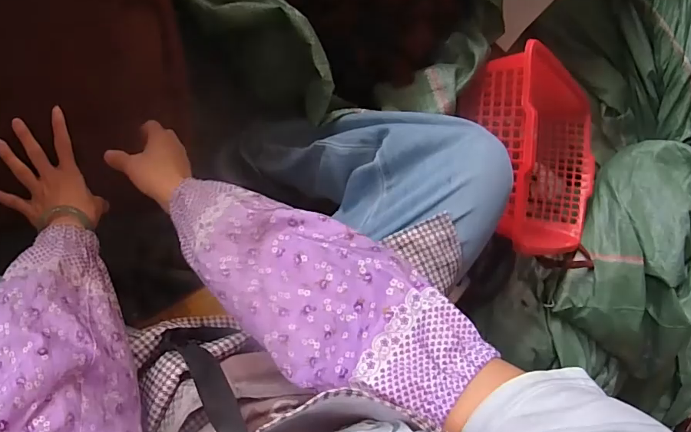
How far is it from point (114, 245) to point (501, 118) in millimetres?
692

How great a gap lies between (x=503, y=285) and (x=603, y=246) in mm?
299

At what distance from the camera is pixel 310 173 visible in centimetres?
64.7

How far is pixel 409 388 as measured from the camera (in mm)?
261

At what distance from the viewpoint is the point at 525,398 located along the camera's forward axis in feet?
0.747

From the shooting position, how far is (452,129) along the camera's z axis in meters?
0.533

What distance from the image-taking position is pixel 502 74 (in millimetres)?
809

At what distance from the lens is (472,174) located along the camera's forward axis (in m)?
0.499

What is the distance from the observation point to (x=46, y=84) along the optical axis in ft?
1.347

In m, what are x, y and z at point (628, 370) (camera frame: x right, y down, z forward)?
(0.913, 0.446, 1.215)

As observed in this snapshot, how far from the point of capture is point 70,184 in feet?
1.343

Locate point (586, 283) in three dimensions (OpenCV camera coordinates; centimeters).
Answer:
(63.4, 16.1, 109.6)

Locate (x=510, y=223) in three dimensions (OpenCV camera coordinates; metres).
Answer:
(0.275, 0.012, 0.747)

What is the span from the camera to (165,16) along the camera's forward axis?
503 millimetres

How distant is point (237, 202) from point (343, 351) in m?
0.145
